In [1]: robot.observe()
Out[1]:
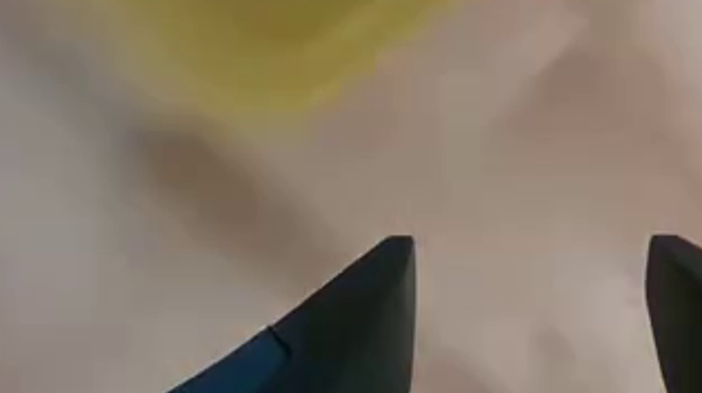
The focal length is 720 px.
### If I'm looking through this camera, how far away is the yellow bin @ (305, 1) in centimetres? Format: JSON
{"result_cm": 17.4}

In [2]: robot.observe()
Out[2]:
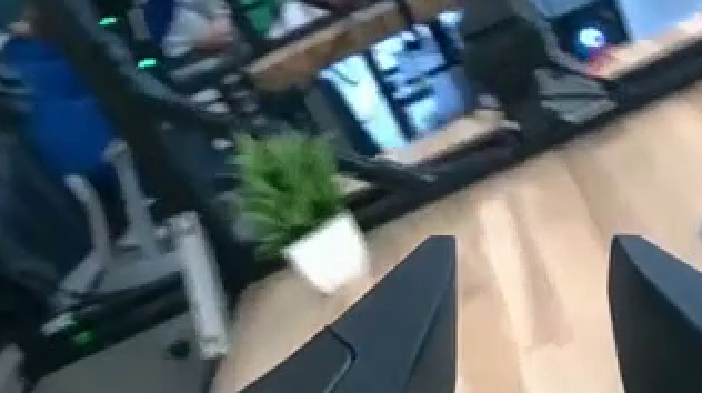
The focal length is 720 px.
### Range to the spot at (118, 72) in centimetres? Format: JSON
{"result_cm": 72.6}

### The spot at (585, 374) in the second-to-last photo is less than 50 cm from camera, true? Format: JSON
{"result": true}

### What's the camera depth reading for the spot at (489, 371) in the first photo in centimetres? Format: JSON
{"result_cm": 19.1}

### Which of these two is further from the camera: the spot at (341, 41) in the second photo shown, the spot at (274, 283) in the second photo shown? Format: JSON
{"result": "spot at (341, 41) in the second photo shown"}

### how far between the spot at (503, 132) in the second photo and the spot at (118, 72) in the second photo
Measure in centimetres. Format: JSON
{"result_cm": 39.6}

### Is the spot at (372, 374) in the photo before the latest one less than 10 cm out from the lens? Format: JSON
{"result": true}

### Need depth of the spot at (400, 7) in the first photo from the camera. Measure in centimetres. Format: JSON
{"result_cm": 17.4}

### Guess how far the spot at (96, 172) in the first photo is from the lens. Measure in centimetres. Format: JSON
{"result_cm": 18.1}

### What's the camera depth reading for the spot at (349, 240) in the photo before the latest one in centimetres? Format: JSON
{"result_cm": 18.4}

